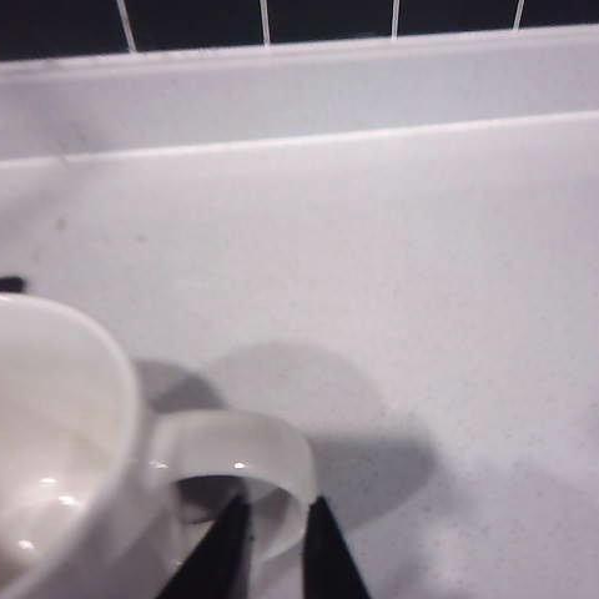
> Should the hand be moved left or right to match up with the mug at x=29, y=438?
left
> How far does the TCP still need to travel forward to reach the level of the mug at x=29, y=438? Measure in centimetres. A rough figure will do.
6 centimetres
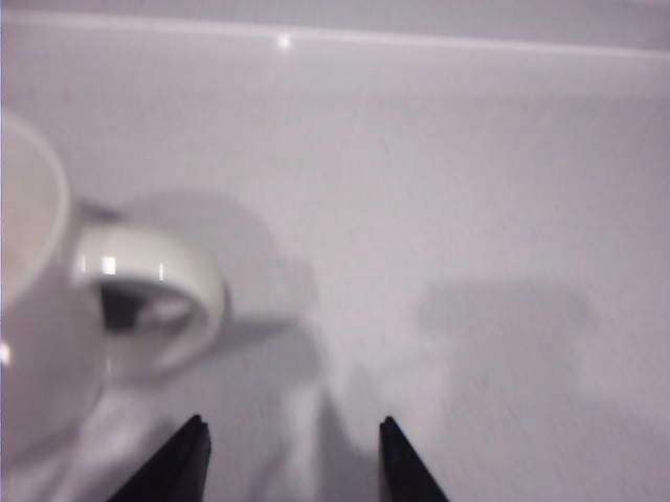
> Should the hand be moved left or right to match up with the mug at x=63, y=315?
left
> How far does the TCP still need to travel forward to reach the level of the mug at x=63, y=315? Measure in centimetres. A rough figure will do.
3 centimetres
